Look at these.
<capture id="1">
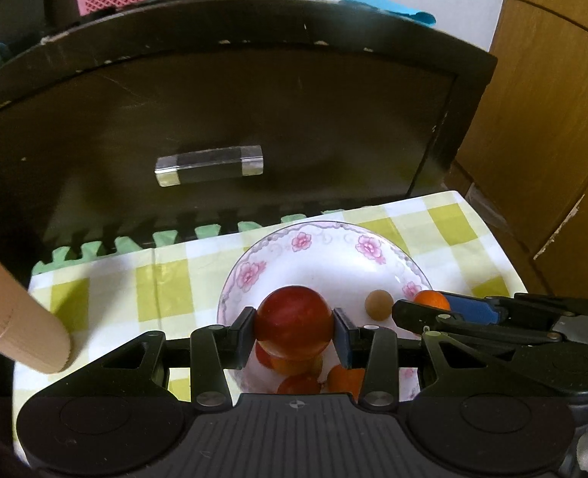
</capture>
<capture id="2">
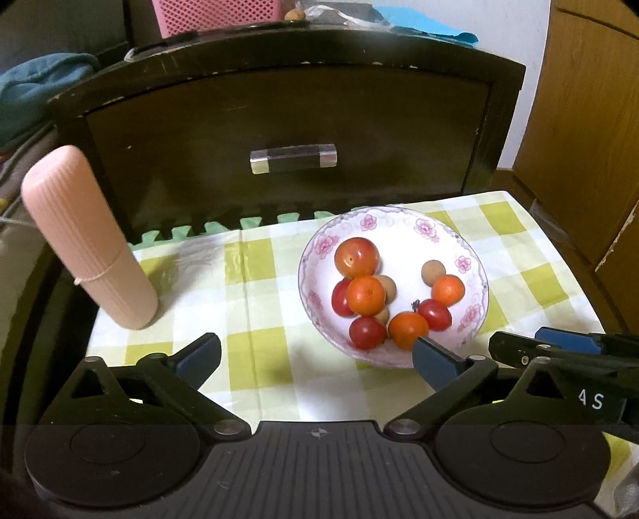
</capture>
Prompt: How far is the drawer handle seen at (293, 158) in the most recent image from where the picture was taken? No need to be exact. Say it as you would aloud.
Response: Twenty-nine centimetres

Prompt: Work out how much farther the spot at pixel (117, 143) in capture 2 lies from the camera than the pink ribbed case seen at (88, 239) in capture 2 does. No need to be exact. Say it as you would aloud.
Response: Eight centimetres

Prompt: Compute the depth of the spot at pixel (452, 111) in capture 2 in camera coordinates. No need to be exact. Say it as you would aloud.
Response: Twenty-eight centimetres

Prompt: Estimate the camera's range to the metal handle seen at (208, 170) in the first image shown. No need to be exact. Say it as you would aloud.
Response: Twenty-two centimetres

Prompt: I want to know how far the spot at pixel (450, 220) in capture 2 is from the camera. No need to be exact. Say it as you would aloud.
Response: Thirty-five centimetres

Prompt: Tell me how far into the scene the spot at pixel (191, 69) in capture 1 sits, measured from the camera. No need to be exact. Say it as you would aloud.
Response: Seventeen centimetres

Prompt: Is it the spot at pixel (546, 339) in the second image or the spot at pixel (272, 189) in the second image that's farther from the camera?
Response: The spot at pixel (272, 189) in the second image

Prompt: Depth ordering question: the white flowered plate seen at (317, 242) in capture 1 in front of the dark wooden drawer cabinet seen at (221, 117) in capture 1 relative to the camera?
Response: No

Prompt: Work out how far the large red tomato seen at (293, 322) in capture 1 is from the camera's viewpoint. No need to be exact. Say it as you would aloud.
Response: Thirteen centimetres

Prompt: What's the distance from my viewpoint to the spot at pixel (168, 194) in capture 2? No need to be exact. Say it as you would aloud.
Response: Thirty-two centimetres

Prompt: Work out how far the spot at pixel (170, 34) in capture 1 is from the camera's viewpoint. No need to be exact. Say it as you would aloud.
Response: Fourteen centimetres

